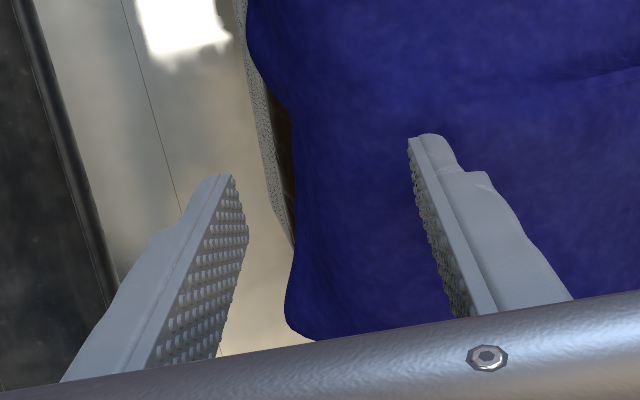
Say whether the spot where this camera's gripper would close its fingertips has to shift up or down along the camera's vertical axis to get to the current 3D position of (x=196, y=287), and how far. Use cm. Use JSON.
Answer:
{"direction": "down", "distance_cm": 2.4}

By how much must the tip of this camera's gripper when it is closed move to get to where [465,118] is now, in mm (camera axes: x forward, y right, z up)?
(6, 47, 24)

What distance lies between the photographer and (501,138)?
0.633ft

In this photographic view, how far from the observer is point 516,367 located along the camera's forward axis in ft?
0.211

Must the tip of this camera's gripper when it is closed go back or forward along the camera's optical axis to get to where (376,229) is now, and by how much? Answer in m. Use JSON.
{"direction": "forward", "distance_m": 0.032}

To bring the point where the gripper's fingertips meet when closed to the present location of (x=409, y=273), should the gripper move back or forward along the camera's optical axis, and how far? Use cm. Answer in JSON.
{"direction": "forward", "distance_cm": 3.6}

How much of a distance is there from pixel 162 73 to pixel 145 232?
0.227 meters

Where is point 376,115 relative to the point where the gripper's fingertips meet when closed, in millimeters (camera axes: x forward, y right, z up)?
(14, 18, 26)

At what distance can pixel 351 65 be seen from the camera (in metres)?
0.199

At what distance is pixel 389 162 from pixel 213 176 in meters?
0.064

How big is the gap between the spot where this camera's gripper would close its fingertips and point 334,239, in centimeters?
5.2

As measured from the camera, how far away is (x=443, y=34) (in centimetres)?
19.5

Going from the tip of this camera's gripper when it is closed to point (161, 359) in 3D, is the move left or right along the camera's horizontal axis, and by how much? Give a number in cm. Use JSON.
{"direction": "left", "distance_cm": 3.1}

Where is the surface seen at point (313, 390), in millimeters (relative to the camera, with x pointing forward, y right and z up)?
(68, -1, -23)

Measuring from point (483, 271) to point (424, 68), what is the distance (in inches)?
4.30

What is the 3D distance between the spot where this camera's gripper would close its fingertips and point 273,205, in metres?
0.478

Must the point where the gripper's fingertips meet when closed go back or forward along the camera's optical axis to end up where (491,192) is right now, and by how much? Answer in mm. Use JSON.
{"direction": "back", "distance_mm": 56}

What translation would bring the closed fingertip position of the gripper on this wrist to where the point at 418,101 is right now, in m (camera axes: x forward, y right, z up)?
(0.008, 0.032, 0.030)

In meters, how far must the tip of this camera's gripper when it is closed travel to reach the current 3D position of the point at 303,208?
0.090

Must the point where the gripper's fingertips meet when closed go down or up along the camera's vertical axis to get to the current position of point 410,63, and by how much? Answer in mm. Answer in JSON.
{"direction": "up", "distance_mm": 43}
